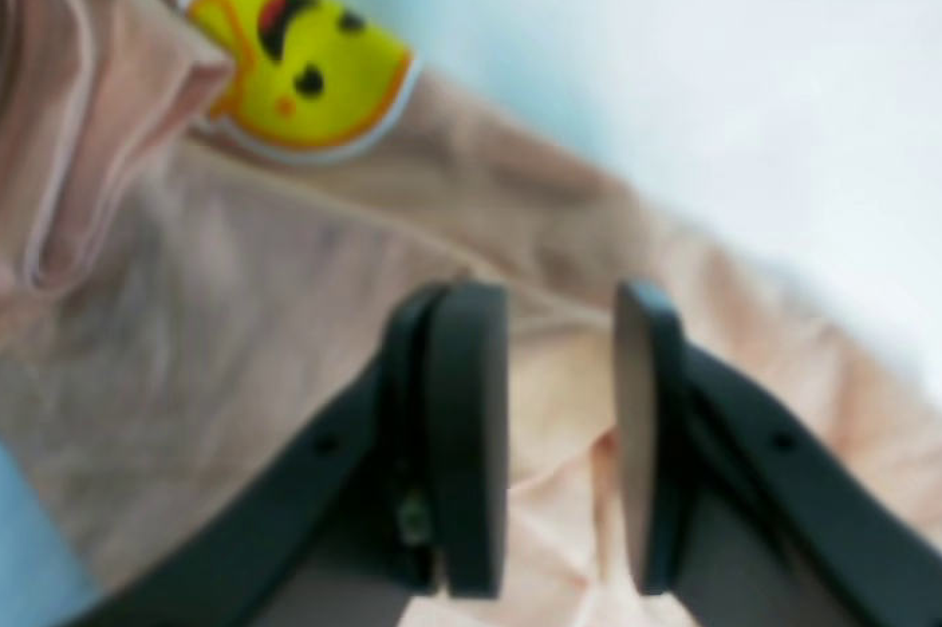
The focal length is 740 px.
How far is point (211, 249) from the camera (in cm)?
21.7
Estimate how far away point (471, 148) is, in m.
0.222
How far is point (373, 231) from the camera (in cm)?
21.9
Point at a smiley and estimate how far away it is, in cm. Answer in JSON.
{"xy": [304, 55], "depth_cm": 22.0}
